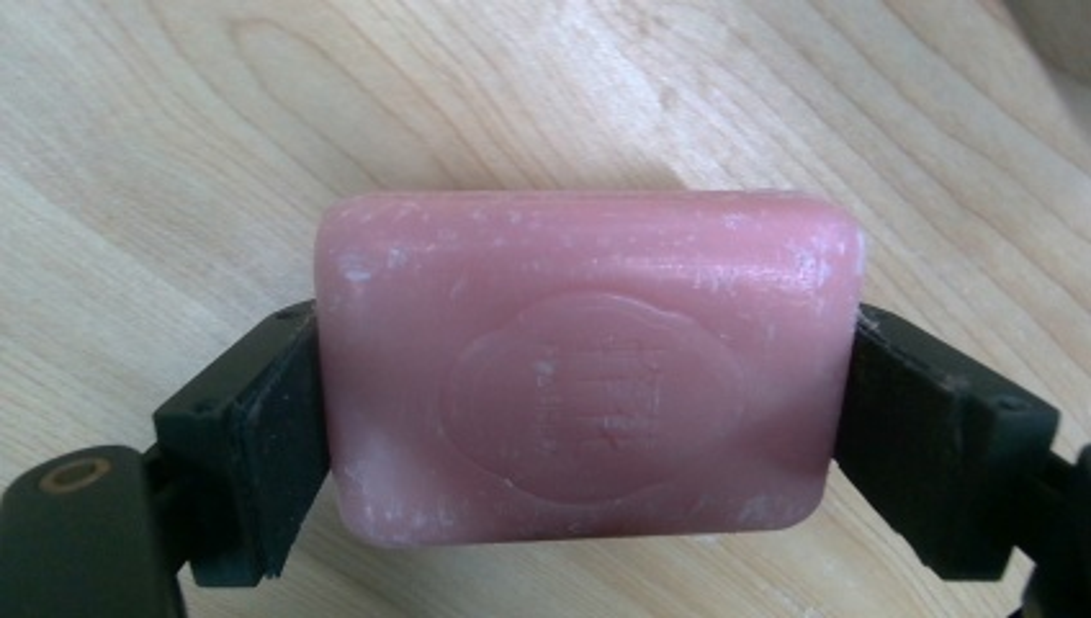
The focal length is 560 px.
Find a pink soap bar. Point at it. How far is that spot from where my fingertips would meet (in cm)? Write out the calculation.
Where the fingertips would meet: at (588, 341), depth ≈ 11.2 cm
Pink soap bar: at (587, 341), depth ≈ 6.8 cm
Forward = object depth − fingertip depth = 6.8 − 11.2 = -4.4 cm
Right of the fingertips ≈ -0.4 cm
Down from the fingertips ≈ -0.3 cm
Distance = √(forward² + right² + down²) = √((-4.4)² + (-0.4)² + (-0.3)²) = 4.4 cm
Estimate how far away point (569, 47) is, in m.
0.104
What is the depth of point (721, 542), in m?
0.148
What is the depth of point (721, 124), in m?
0.111
